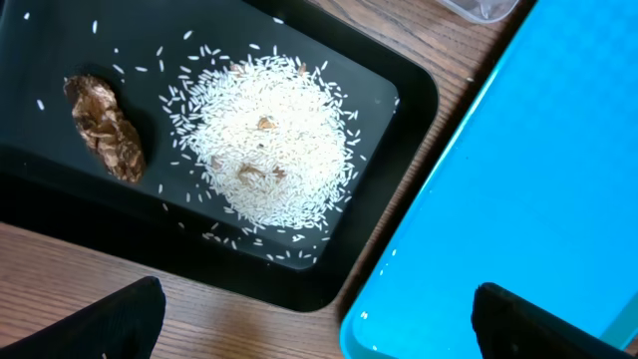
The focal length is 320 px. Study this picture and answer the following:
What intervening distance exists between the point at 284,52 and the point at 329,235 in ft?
0.465

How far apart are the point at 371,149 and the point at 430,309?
16.7cm

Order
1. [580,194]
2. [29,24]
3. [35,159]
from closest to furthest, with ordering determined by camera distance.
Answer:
[29,24] → [35,159] → [580,194]

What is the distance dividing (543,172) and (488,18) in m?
0.138

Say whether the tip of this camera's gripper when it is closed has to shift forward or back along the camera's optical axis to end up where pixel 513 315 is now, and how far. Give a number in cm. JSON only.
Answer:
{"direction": "back", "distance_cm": 1.9}

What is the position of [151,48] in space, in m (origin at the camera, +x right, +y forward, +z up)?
(-0.107, 0.203, 0.083)

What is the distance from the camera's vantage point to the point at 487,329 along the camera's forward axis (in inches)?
3.45

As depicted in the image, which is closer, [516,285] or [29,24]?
[29,24]

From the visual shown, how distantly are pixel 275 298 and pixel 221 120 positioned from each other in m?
0.131

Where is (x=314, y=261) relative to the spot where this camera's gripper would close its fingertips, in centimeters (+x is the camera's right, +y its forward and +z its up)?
(-0.4, 17.1, -3.3)

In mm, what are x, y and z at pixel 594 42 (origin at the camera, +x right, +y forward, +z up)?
(210, 245, 105)

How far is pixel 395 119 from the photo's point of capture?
0.240 metres

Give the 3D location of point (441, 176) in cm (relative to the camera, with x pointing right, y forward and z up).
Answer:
(9.7, 26.0, 0.4)

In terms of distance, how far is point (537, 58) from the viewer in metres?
0.242

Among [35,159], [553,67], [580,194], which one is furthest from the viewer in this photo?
[580,194]

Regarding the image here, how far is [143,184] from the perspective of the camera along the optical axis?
0.228 m

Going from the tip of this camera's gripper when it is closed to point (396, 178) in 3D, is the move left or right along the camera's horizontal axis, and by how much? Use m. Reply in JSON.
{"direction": "right", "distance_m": 0.053}

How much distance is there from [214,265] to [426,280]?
18.2 cm

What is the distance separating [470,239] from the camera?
283 mm

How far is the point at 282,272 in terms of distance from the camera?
0.261 m

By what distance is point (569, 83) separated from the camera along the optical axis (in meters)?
0.252

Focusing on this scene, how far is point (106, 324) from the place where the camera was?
70mm

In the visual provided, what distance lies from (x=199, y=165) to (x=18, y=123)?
0.372 ft

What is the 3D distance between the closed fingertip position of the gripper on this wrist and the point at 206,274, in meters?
0.149

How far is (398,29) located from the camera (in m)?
0.226

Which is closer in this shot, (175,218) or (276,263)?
(175,218)

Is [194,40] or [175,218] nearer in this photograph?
[194,40]
